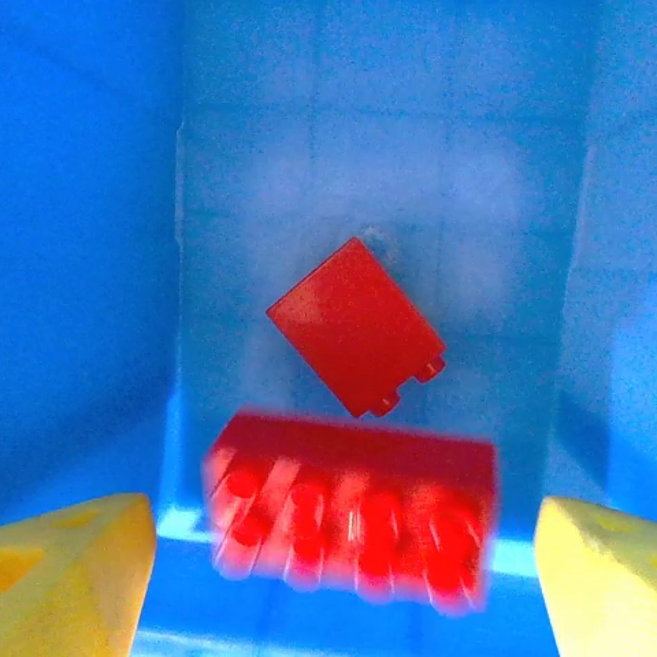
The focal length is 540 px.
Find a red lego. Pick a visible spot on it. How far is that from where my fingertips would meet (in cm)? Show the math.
Where the fingertips would meet: at (347, 520), depth ~ 9.4 cm
Red lego: at (346, 318), depth ~ 14.3 cm
Forward = object depth - fingertip depth = 14.3 - 9.4 = 4.9 cm
Right of the fingertips ~ 0.1 cm
Down from the fingertips ~ -3.6 cm
Distance = sqrt(forward**2 + right**2 + down**2) = sqrt(4.9**2 + 0.1**2 + (-3.6)**2) = 6.1 cm
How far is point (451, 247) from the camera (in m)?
0.170
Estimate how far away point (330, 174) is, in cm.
16.9
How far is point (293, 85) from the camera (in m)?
0.166
